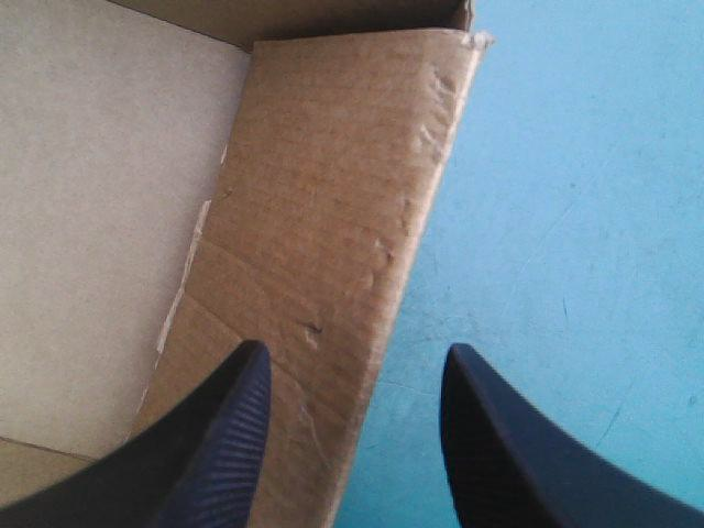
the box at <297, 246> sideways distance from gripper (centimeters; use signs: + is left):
1.7
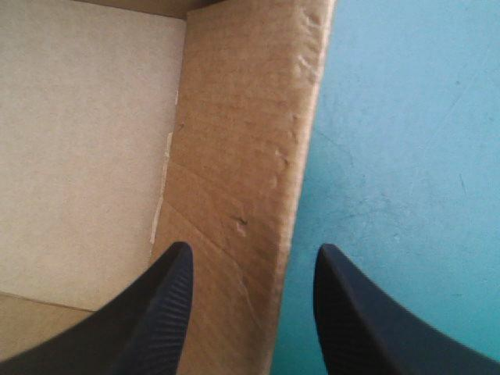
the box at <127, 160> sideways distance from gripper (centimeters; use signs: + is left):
7.2
